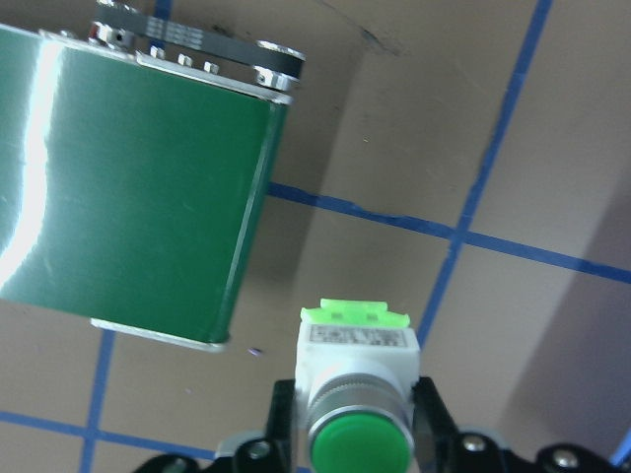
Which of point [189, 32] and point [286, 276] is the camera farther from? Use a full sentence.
In this photo, of point [189, 32] and point [286, 276], the more distant one is point [286, 276].
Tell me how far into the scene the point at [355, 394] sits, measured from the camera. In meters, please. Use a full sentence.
The camera's distance to the point at [355, 394] comes out to 0.142 meters.
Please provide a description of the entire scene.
A dark gripper at the bottom of the view holds a white object with a round green end and a bright green piece on top. To the left is a device with a flat green surface resembling a conveyor belt, with a dark belt running over metal pulleys along one edge. The tan surface beneath is marked with a grid of blue lines.
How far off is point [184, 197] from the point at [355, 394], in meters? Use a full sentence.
The distance of the point at [355, 394] from point [184, 197] is about 0.161 meters.
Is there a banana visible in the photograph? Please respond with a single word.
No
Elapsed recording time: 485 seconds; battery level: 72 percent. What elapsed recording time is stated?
The stated elapsed recording time is 485 seconds.
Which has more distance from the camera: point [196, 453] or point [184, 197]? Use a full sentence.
When point [184, 197] and point [196, 453] are compared by camera distance, the farther is point [196, 453].
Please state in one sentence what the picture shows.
The picture shows a gripper holding a white and green object above a tan surface with blue grid lines, beside a green device resembling a conveyor belt.
